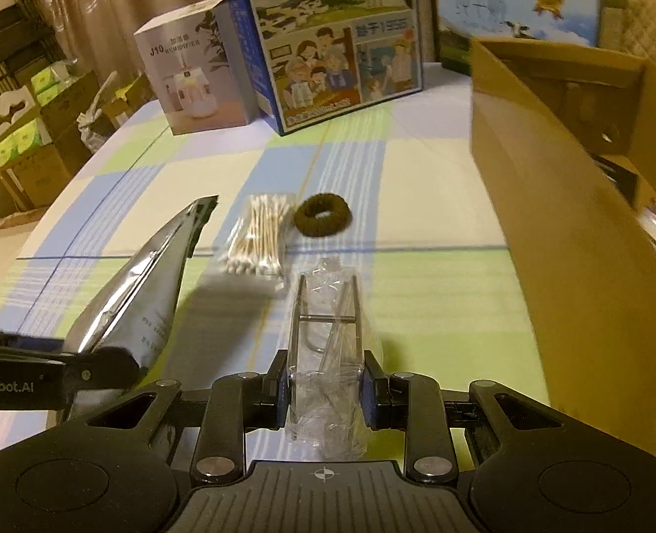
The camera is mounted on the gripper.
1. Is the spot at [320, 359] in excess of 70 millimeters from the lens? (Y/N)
Y
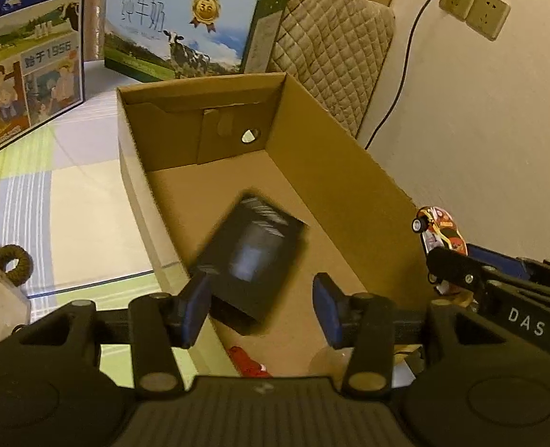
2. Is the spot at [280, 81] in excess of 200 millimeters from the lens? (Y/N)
Y
